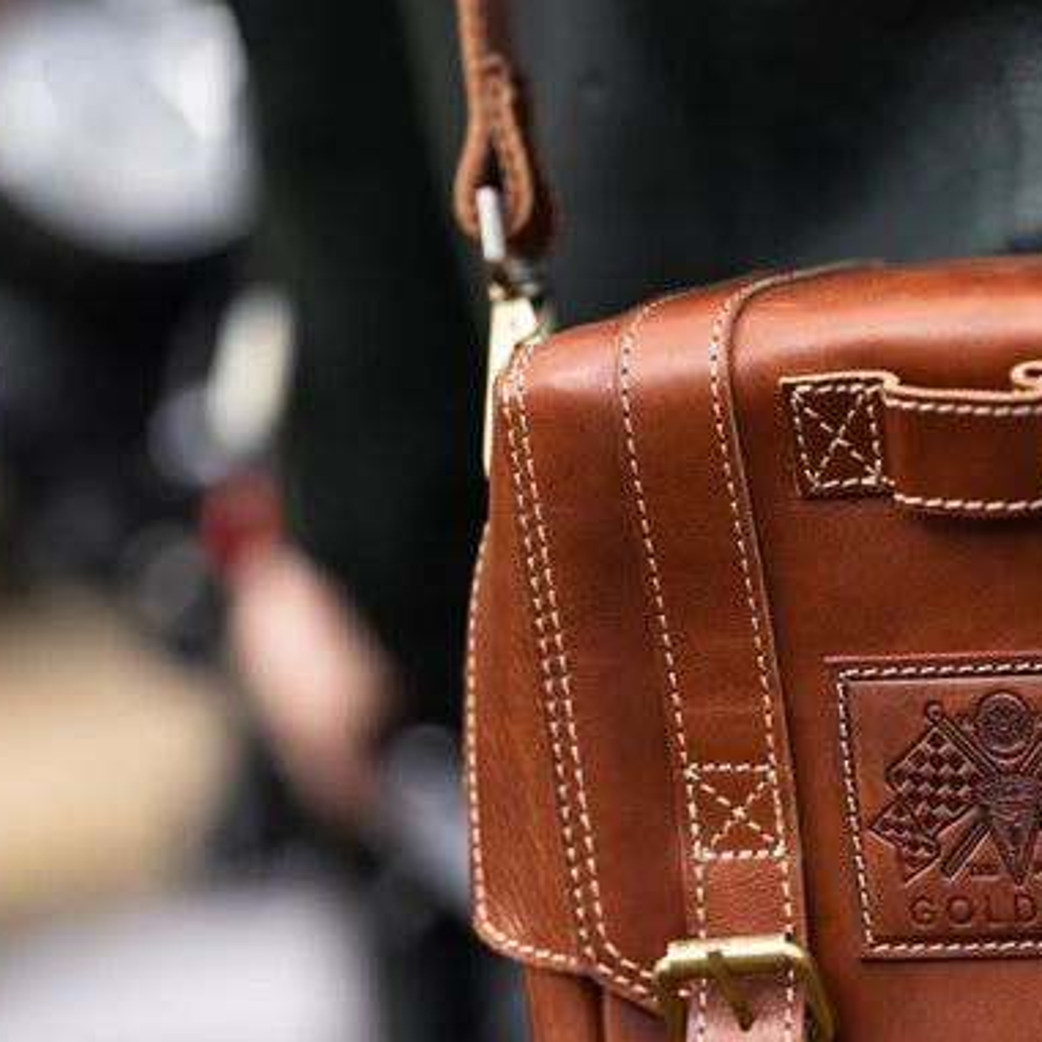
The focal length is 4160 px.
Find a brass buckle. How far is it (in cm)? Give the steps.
Location: (731, 974)
Edges: (652, 974), (824, 985)
Size in pixels = √((824 - 652)² + (985 - 974)²) = 172 px
Actual size ≈ 3.4 cm
Depth = focal length · actual size / size in pixels = 4160 · 3.4 / 172 = 82.2 cm
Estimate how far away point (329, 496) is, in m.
1.140
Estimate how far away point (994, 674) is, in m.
0.809
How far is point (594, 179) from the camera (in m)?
0.924
